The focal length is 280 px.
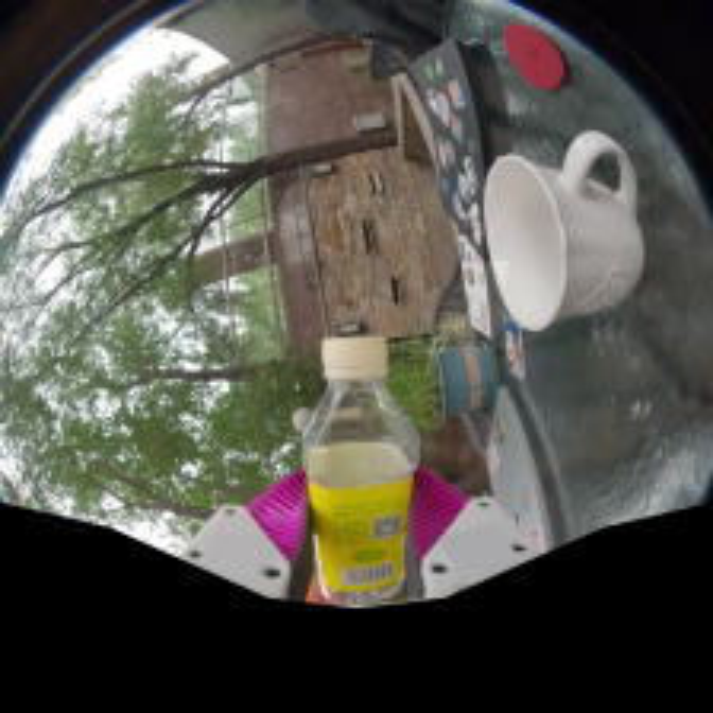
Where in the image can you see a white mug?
(552, 230)

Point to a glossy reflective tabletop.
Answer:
(603, 402)

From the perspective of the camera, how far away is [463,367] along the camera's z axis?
0.51m

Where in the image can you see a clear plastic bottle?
(361, 472)

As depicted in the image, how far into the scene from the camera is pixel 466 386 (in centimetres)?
49.9

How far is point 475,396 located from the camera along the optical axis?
1.644ft

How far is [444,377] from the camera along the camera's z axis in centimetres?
50.3

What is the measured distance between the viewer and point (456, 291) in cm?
93.0
